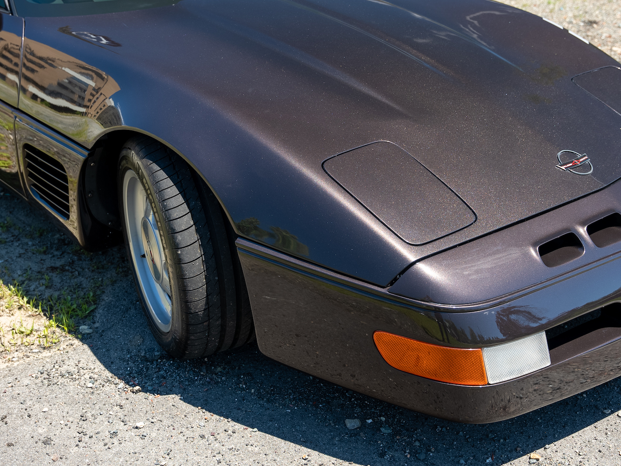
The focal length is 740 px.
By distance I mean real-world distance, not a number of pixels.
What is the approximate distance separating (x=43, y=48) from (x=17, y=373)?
3.61 ft

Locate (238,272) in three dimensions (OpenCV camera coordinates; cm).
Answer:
(-21, 12, 220)

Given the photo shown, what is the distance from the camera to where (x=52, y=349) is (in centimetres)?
257

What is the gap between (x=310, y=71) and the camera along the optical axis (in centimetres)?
227

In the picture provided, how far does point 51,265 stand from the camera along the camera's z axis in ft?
9.95

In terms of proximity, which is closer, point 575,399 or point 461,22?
point 575,399

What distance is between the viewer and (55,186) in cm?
261

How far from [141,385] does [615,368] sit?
144cm

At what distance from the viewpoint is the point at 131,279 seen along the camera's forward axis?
9.61 ft

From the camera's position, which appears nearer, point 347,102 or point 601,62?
point 347,102

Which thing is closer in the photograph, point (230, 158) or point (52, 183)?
point (230, 158)

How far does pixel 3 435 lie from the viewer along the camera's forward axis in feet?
7.22

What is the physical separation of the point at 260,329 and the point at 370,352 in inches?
14.6

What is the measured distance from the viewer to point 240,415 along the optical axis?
2.26m

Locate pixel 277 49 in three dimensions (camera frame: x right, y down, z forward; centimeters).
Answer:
(-11, -59, 237)

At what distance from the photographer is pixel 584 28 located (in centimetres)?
573

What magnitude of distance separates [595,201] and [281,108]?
2.93 ft

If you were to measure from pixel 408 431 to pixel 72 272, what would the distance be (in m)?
1.55

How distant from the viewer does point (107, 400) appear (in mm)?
2335

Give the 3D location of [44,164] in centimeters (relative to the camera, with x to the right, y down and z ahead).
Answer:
(-95, -24, 262)

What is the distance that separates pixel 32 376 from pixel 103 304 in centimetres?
44
